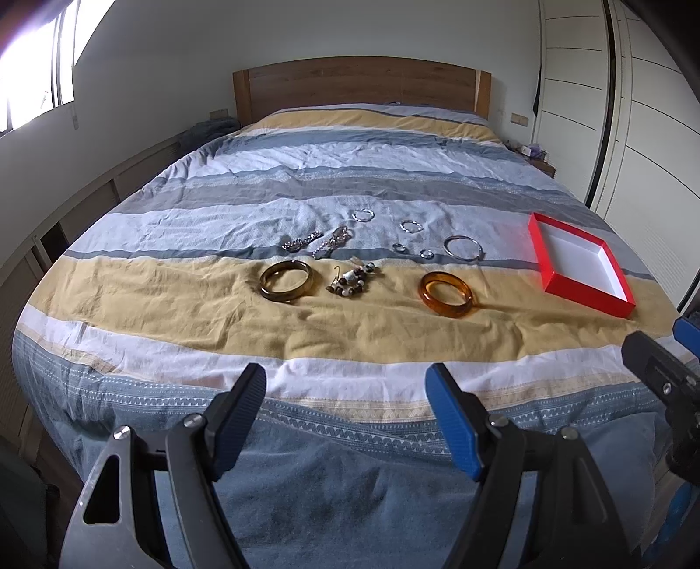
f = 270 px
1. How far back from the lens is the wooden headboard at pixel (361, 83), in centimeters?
The depth of the wooden headboard at pixel (361, 83) is 143.6 centimeters.
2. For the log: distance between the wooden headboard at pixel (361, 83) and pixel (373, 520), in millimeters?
In the real scene, the wooden headboard at pixel (361, 83) and pixel (373, 520) are separated by 2073 millimeters, point to point.
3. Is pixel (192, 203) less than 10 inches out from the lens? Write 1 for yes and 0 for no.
0
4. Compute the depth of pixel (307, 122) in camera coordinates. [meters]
From the lens, pixel (307, 122) is about 1.283 meters away.
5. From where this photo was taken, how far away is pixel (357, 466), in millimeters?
Pixel (357, 466) is at a depth of 176 millimeters.
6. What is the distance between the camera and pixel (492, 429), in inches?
In this image, the depth of pixel (492, 429) is roughly 2.6 inches.
